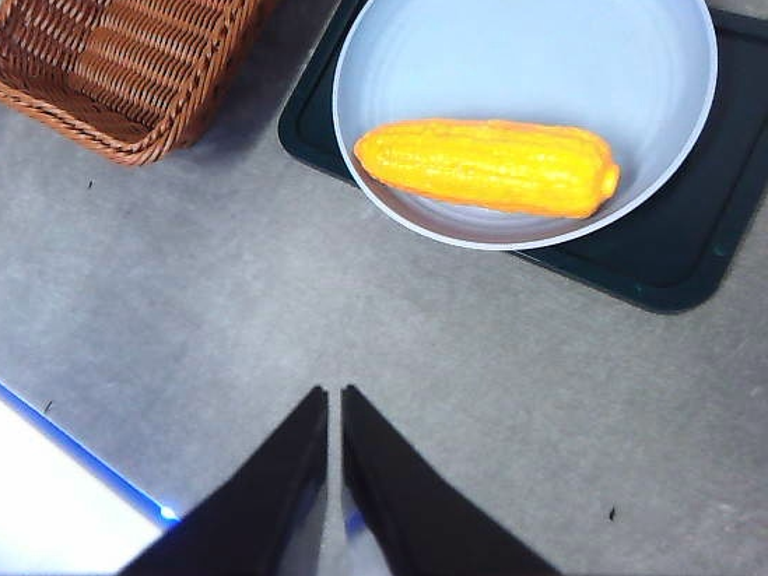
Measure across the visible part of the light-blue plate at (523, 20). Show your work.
True span ≈ 19.3 cm
Edge pixels: (335, 84), (714, 84)
Apparent span = 714 − 335 = 379 px
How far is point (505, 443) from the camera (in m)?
0.323
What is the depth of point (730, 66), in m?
0.327
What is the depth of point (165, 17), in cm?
45.7
